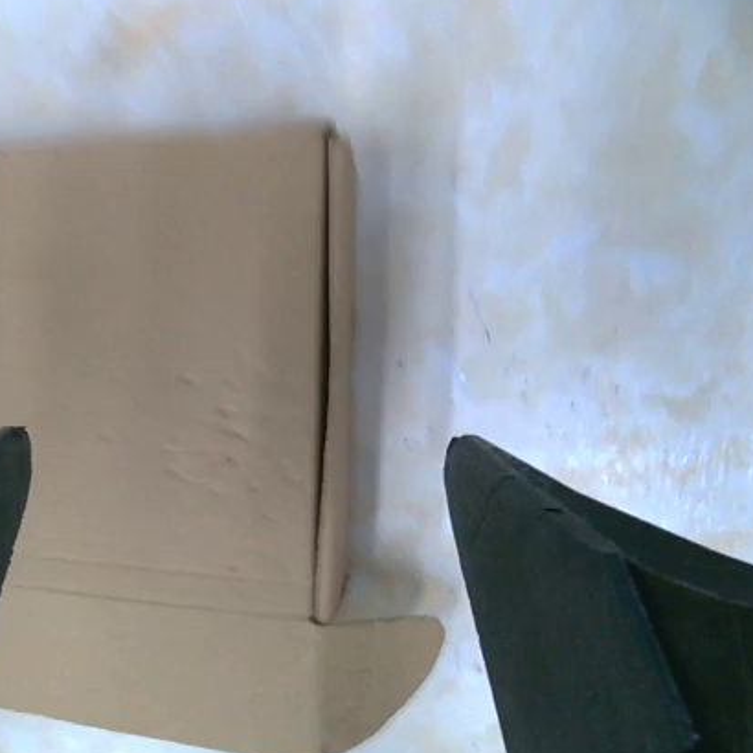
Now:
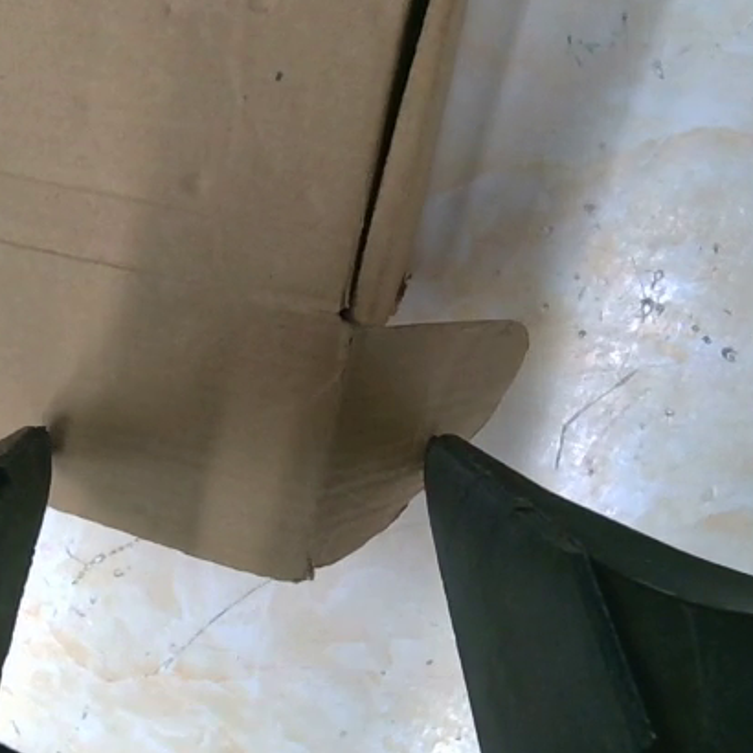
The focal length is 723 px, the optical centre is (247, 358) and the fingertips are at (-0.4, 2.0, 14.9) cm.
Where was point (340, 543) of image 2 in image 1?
[341, 740]
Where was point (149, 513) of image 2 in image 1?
[215, 729]
